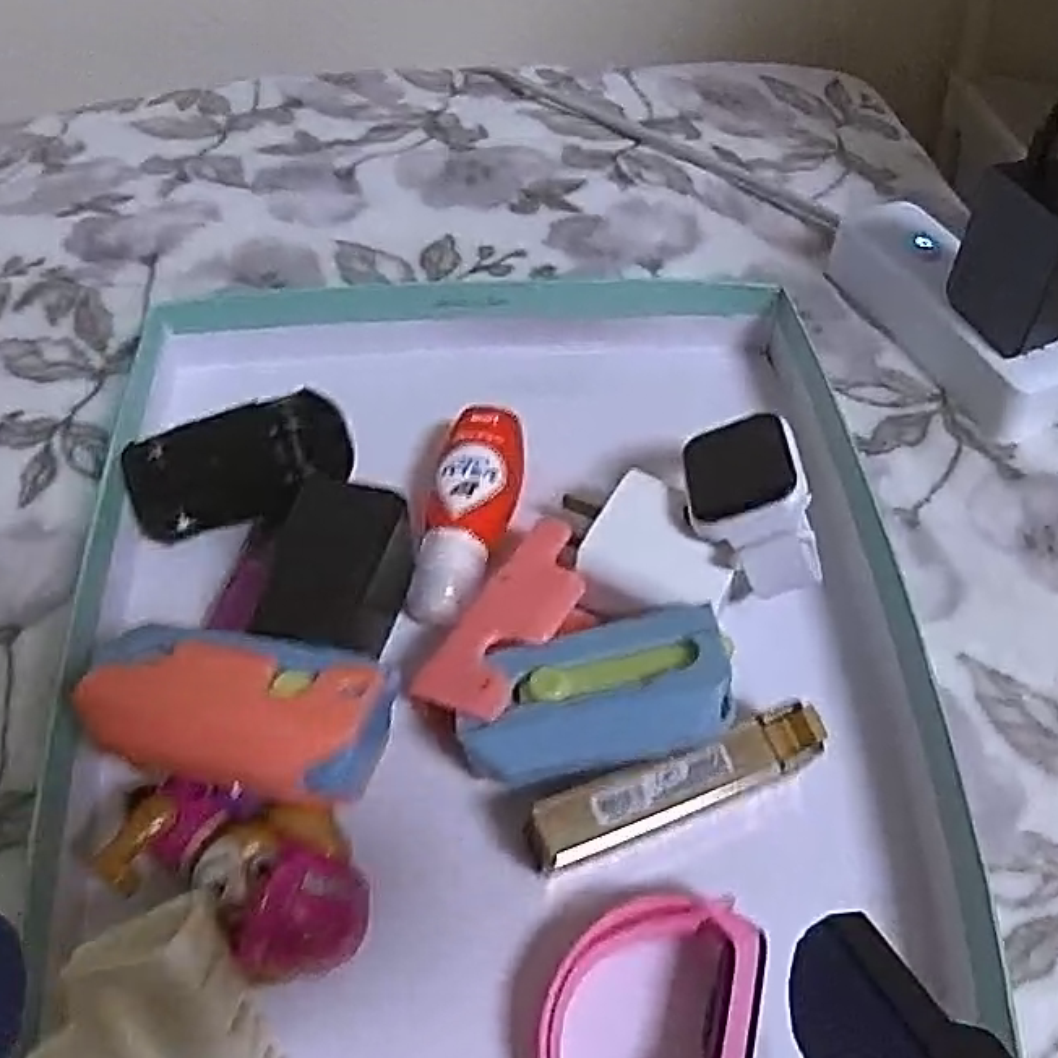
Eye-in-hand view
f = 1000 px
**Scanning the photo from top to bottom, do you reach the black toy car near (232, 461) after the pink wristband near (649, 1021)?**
No

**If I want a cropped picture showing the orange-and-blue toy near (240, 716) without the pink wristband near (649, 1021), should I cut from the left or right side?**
Right

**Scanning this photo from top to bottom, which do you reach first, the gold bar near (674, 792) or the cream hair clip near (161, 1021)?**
The gold bar

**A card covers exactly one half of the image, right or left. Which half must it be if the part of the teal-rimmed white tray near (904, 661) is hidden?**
Right

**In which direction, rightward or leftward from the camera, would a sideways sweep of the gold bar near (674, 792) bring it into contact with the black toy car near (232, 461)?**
Leftward

